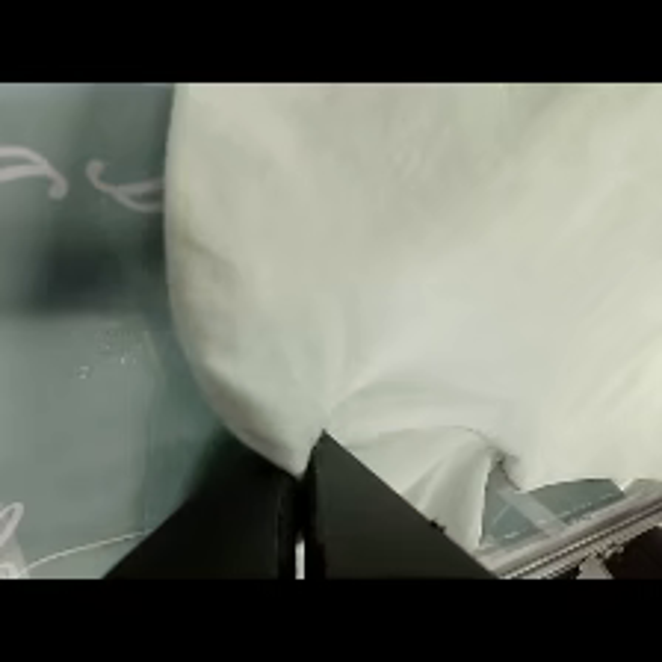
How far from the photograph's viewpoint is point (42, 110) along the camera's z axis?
0.111 meters

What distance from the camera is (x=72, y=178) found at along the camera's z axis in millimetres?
121

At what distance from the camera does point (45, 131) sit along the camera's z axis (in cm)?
11.4

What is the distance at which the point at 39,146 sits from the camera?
115 mm

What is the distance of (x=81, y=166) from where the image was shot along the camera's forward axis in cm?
12.1

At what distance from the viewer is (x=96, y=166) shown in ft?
0.400
